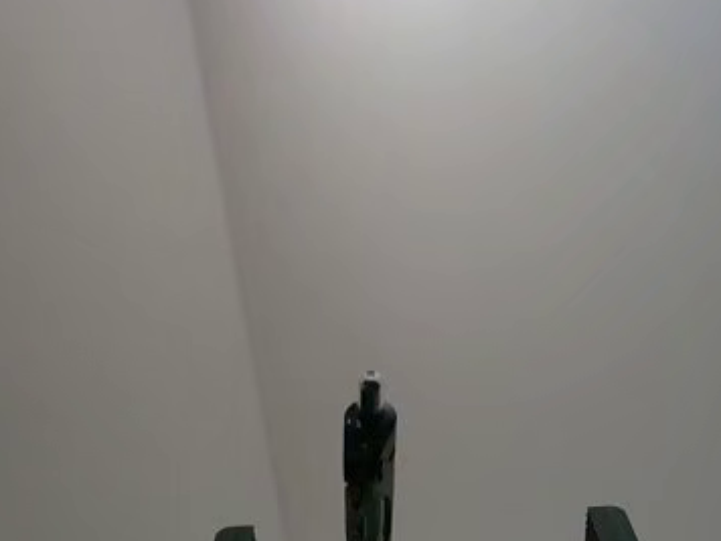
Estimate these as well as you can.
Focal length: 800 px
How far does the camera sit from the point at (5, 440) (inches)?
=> 32.0 inches.
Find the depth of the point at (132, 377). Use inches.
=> 35.5 inches.
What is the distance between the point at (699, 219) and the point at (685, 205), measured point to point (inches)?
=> 0.6 inches.
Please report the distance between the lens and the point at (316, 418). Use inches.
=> 36.8 inches.
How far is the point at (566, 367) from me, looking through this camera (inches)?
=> 25.5 inches.
